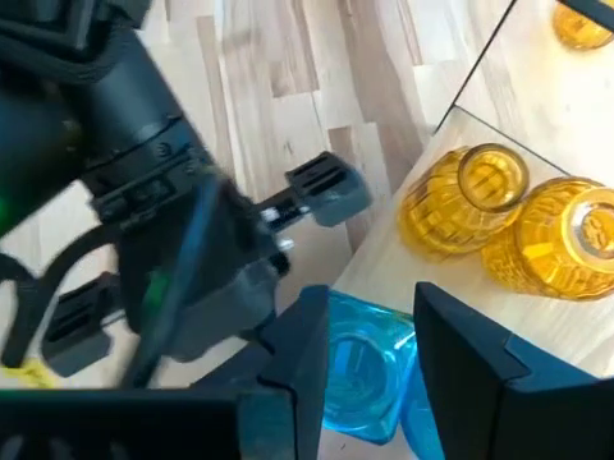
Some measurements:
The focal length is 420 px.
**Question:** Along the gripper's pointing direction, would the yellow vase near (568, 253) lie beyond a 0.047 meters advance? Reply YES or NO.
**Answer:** YES

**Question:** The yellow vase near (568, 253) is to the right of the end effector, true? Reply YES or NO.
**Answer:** YES

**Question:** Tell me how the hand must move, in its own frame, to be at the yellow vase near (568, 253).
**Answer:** 0.112 meters to the right; 0.032 meters down; 0.102 meters forward

